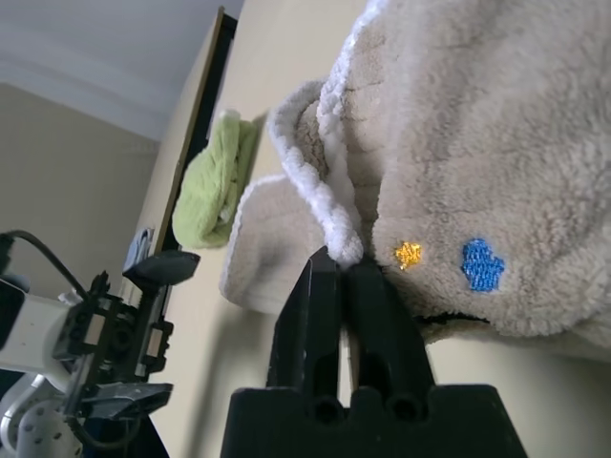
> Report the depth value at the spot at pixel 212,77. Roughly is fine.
47 in
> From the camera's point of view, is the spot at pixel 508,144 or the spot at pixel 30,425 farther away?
the spot at pixel 30,425
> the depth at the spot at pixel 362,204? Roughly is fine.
5 in
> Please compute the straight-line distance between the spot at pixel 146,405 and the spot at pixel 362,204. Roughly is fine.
7 in
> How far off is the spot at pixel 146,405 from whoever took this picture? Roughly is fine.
8 in
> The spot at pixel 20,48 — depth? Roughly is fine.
62 in
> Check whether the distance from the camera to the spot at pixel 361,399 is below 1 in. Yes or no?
no
